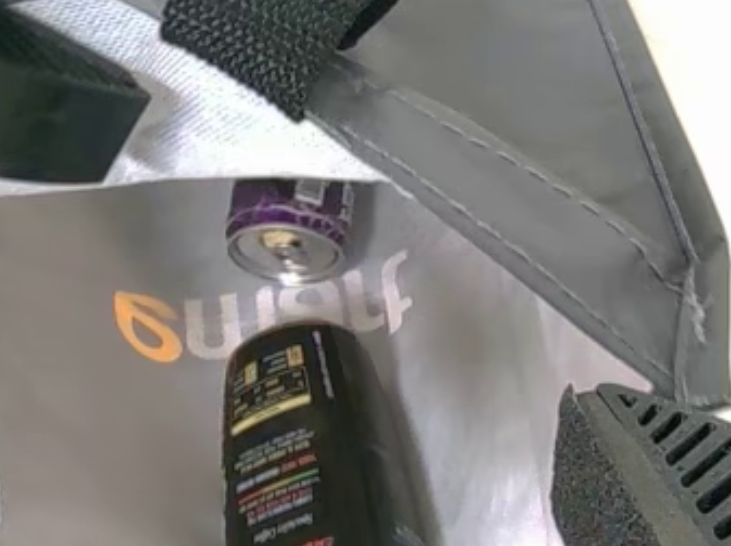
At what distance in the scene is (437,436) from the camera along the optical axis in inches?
12.38

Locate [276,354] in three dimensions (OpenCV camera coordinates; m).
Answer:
(-0.035, 0.032, 0.332)

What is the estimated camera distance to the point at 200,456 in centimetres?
32.7

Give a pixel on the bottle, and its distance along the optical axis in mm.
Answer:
(304, 490), 292 mm

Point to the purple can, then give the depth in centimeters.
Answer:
(287, 224), 35.2 centimeters

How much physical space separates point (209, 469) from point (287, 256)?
96 mm

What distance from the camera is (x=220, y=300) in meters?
0.37

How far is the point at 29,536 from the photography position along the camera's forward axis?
0.25 meters

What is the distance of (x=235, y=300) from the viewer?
1.220ft

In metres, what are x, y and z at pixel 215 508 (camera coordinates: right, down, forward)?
(-0.057, 0.089, 0.314)

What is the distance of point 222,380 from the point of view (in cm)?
35.4

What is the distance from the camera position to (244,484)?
11.86 inches

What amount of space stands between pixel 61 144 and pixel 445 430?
0.629 feet

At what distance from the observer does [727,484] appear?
9.0cm

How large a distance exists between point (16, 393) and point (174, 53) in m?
0.17

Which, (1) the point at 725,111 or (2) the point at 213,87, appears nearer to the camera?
(2) the point at 213,87

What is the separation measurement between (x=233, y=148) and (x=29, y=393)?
16.3 centimetres

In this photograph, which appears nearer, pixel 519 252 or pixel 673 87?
pixel 519 252

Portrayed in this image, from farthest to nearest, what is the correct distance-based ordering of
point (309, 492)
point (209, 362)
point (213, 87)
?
point (209, 362)
point (309, 492)
point (213, 87)
